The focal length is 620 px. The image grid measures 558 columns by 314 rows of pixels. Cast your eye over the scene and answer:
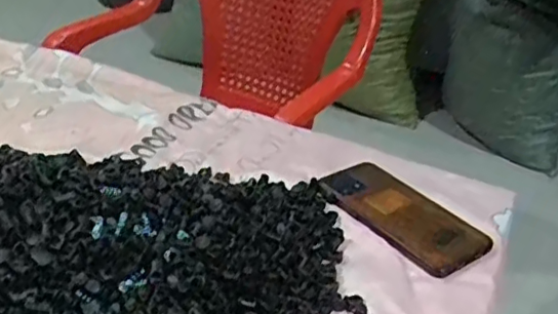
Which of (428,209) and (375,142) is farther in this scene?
(375,142)

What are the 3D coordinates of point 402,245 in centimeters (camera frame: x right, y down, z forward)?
(10.7, 7.7, 54.3)

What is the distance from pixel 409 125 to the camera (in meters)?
1.829

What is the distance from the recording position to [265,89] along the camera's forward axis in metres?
1.077

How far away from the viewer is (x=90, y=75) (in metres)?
0.787

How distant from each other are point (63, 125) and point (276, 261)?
0.336m

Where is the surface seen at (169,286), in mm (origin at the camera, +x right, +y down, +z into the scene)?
(-81, 96, 461)

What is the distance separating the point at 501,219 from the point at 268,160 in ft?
0.780

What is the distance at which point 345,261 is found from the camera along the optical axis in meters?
0.526

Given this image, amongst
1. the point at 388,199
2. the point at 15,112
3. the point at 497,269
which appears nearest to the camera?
the point at 497,269

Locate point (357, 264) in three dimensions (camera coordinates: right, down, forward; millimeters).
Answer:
(65, 89, 520)

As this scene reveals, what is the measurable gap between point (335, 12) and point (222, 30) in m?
0.219

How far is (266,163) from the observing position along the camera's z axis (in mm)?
655

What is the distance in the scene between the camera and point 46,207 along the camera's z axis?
49.6 cm

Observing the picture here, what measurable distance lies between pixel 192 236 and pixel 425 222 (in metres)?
0.216

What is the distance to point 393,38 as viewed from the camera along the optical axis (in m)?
1.676

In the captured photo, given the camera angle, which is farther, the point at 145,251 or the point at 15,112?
the point at 15,112

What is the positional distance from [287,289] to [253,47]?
63.9cm

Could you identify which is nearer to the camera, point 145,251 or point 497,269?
point 145,251

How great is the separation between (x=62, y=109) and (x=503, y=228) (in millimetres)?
504

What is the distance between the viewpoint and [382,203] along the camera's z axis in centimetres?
58.8

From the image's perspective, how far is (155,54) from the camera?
2.166 meters

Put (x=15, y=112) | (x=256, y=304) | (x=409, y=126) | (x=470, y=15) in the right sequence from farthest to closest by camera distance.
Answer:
(x=409, y=126)
(x=470, y=15)
(x=15, y=112)
(x=256, y=304)
